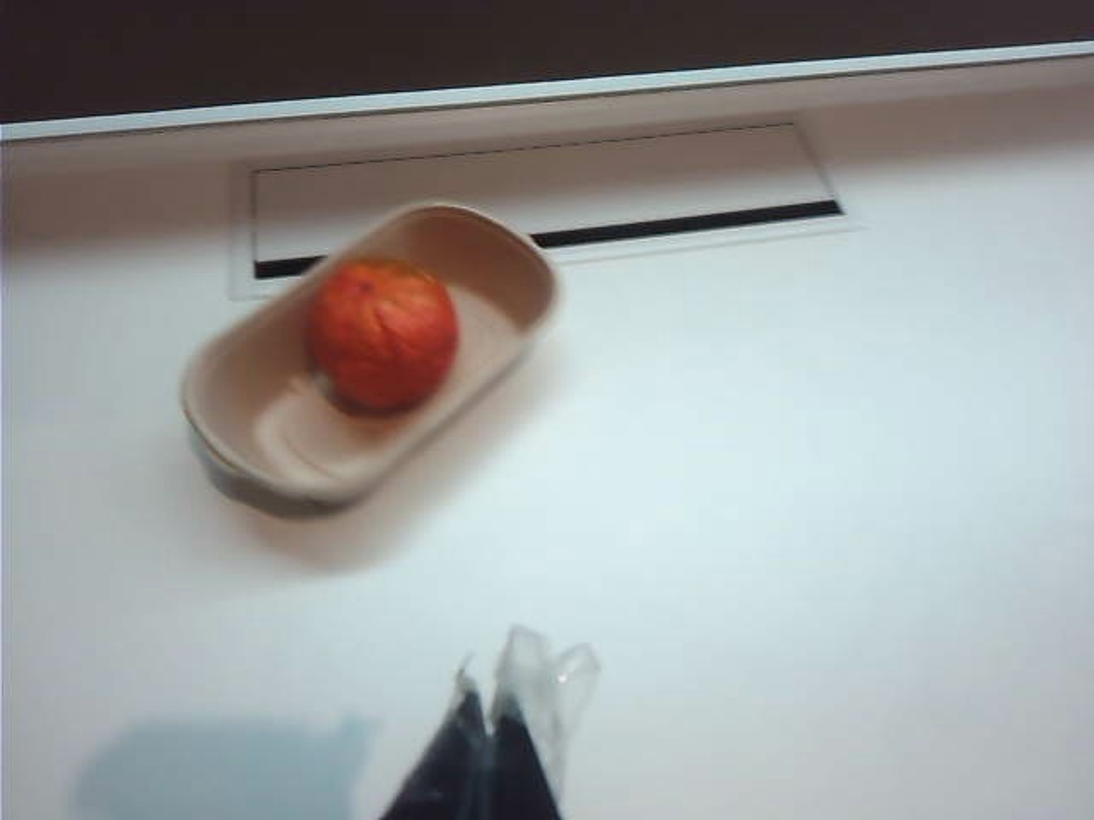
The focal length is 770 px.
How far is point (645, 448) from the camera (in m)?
0.402
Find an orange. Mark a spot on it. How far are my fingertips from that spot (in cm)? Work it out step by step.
Where the fingertips would meet: pixel (485, 723), depth ≈ 9.5 cm
Orange: pixel (383, 333), depth ≈ 35.2 cm
Forward = object depth - fingertip depth = 35.2 - 9.5 = 25.7 cm
Right of the fingertips ≈ -7.1 cm
Down from the fingertips ≈ -7.3 cm
Straight-line distance = √(forward² + right² + down²) = √(25.7² + (-7.1)² + (-7.3)²) = 27.6 cm
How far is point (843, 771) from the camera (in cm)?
32.4
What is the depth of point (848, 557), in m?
0.377
